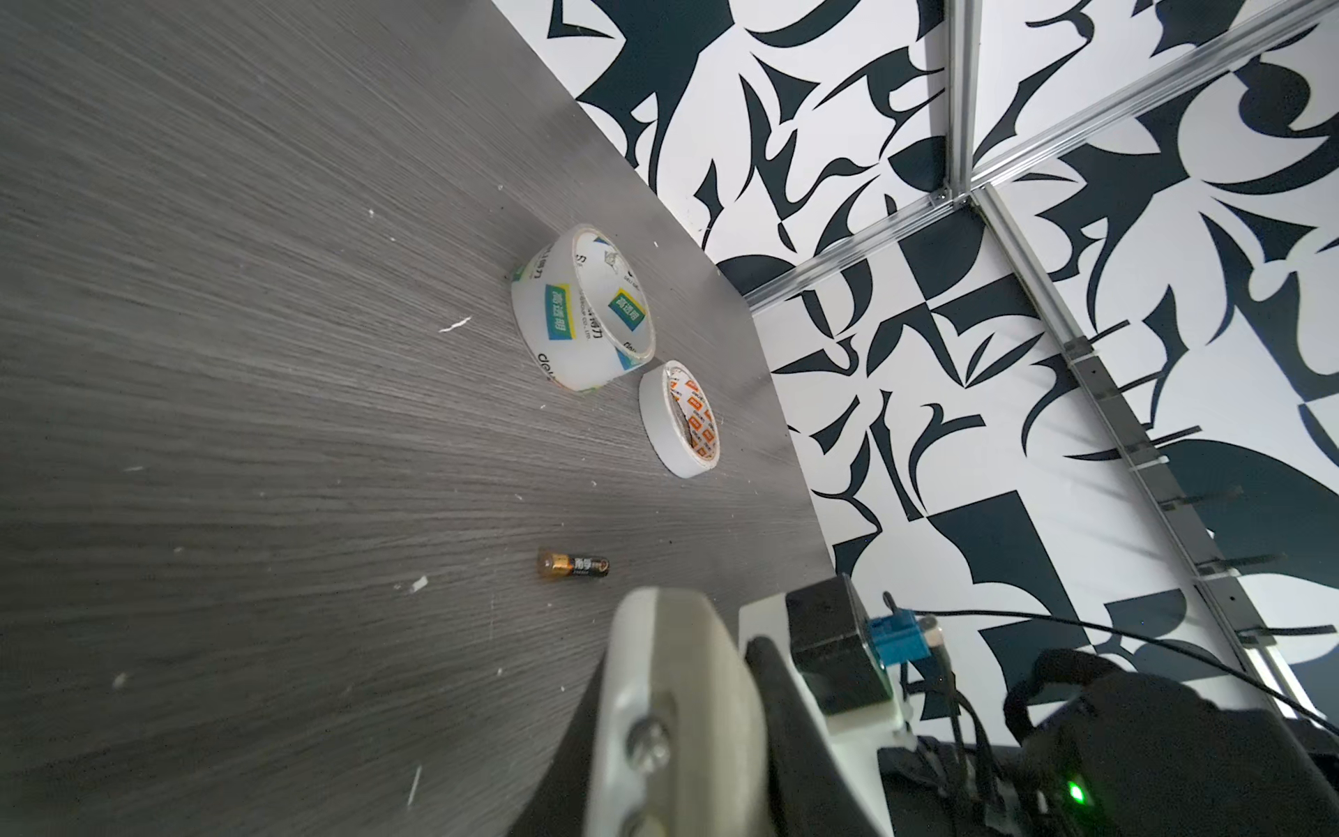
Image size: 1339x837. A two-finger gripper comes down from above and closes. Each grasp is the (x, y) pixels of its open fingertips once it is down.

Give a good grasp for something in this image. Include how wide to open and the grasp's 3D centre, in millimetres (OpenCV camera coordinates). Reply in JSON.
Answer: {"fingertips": [[568, 536], [573, 601]], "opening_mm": 31, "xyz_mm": [-59, 80, 239]}

